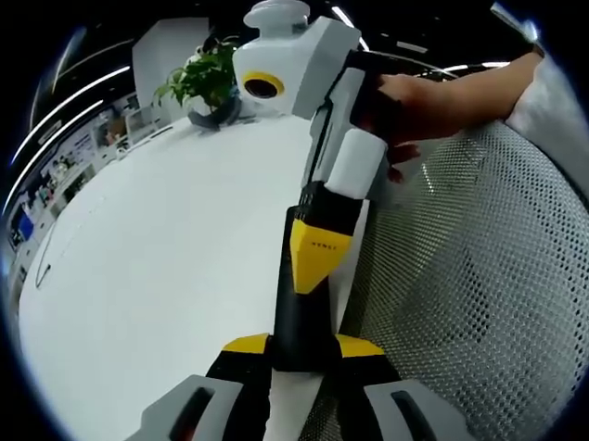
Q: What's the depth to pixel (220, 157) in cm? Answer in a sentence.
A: The camera is 35.0 cm from pixel (220, 157).
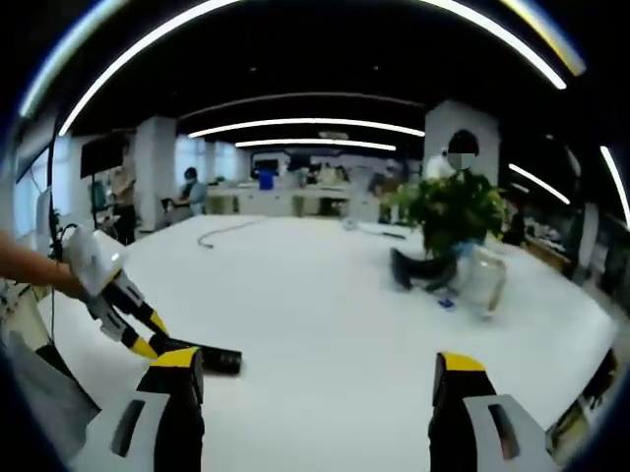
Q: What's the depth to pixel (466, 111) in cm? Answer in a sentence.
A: The camera is 206.4 cm from pixel (466, 111).
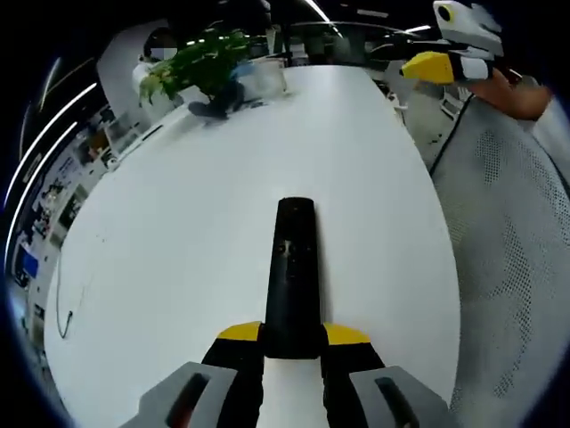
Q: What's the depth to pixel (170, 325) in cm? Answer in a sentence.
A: The camera is 14.8 cm from pixel (170, 325).
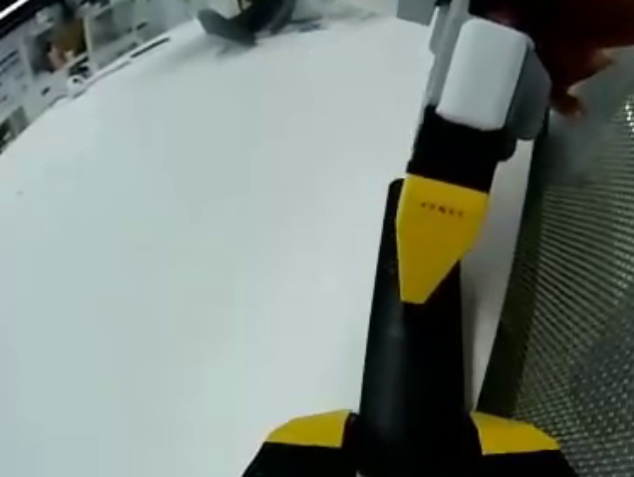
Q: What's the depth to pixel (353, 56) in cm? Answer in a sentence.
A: The camera is 39.3 cm from pixel (353, 56).
